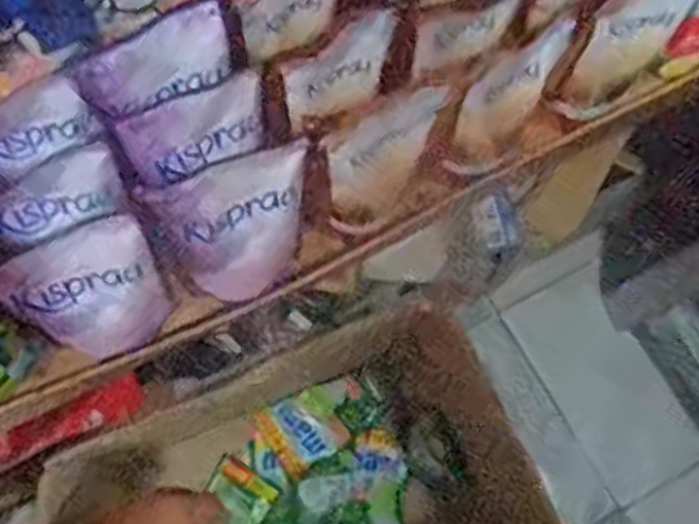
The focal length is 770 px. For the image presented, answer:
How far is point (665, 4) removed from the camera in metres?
0.576

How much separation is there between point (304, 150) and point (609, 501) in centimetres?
110.8

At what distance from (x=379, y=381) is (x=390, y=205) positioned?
1.117ft

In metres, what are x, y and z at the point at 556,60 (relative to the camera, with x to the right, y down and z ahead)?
(0.152, -0.149, 0.578)

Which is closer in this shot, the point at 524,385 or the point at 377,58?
the point at 377,58

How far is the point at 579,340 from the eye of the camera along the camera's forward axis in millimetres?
1468

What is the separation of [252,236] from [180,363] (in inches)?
23.37

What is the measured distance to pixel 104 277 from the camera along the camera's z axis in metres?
0.505

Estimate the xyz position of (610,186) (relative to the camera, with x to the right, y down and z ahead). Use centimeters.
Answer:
(46.6, -13.5, 141.6)

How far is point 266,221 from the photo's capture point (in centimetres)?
54.8

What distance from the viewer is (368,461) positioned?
2.892ft

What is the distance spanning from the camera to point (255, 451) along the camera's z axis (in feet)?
2.937

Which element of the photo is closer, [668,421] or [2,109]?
[2,109]

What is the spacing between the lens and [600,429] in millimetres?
1426

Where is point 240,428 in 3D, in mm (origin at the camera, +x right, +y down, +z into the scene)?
(-130, 198, 917)

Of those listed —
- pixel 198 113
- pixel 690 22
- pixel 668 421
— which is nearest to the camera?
pixel 198 113

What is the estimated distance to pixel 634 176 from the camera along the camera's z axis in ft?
4.509

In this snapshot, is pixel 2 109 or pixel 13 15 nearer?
pixel 2 109

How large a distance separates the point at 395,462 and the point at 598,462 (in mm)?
667

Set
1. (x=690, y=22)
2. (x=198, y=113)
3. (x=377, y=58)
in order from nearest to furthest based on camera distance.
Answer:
(x=198, y=113)
(x=377, y=58)
(x=690, y=22)

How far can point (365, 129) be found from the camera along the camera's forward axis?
0.516 metres

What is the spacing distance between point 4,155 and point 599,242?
3.753ft

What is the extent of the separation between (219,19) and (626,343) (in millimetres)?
1128
